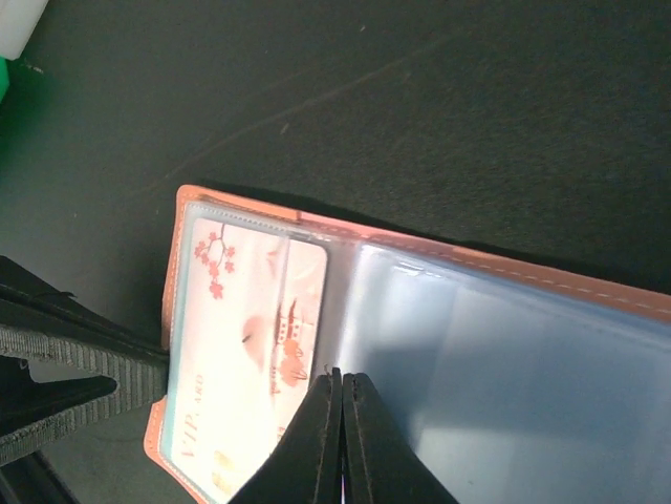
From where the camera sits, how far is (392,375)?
95 millimetres

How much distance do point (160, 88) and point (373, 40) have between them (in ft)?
0.33

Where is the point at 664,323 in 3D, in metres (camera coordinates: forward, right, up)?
(0.067, 0.055, -0.012)

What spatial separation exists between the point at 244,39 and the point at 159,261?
0.09 m

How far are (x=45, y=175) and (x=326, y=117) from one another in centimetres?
20.3

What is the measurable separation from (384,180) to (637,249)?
5.5 cm

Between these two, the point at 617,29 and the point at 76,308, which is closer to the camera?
the point at 617,29

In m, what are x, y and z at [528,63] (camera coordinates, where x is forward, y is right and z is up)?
(0.084, 0.041, 0.039)

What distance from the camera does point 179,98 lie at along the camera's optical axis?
0.16m

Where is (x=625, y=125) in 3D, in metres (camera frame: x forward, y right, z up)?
(0.074, 0.054, 0.023)

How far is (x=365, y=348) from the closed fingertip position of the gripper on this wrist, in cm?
1.2

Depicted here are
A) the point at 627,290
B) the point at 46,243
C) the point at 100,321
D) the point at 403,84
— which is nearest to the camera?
the point at 627,290

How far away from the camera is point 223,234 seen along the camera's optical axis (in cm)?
12.8

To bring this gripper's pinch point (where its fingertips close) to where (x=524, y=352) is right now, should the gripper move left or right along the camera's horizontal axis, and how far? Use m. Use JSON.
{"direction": "right", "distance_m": 0.035}

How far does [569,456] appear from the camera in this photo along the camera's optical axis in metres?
0.07

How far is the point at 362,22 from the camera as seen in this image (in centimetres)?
10.8

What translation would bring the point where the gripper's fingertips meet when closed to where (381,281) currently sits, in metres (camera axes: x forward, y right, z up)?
(0.003, 0.009, 0.026)

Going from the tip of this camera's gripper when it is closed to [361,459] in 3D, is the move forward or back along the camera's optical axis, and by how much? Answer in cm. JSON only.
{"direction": "back", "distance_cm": 3.4}

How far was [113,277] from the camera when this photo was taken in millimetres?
184

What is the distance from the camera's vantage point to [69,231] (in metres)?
0.21

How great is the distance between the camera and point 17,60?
26.4 centimetres

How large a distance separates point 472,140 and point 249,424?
99 millimetres

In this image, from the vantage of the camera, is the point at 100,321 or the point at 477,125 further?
the point at 100,321

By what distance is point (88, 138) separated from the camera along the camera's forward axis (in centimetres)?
20.2

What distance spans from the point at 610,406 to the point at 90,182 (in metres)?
0.22

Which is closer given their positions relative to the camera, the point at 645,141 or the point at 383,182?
the point at 645,141

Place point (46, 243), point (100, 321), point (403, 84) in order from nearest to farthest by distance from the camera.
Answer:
1. point (403, 84)
2. point (100, 321)
3. point (46, 243)
